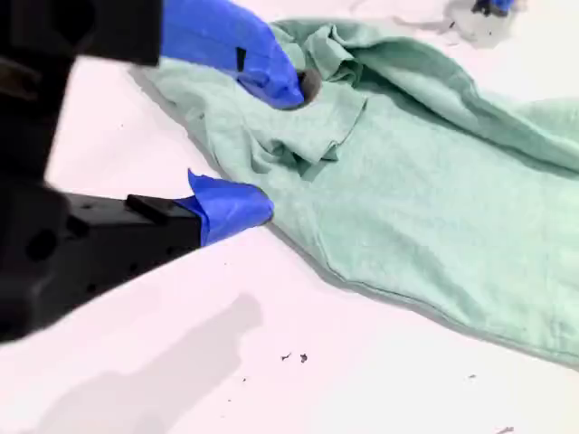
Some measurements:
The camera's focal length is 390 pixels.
Query: What depth does the camera see the spot at pixel (457, 410) at? In m, please. Number only.
Result: 0.152
Query: depth of the spot at pixel (314, 201) relative to the spot at pixel (109, 352), how much more
In m, please. Number only.
Result: 0.057
Query: Is the spot at pixel (357, 86) farther from the camera than the spot at pixel (529, 175)? Return a boolean.
Result: True
Query: The spot at pixel (270, 249) nearer to the lens than the spot at pixel (497, 355)? Return a boolean.
Result: False
Query: If I drew a straight line from the spot at pixel (457, 410) to the spot at pixel (314, 201), how long would it be? In m, please. Number only.
Result: 0.126
Query: How far apart are the spot at pixel (529, 175) and the spot at pixel (270, 249) in real space, point to point? In m, please. Number only.
Result: 0.164
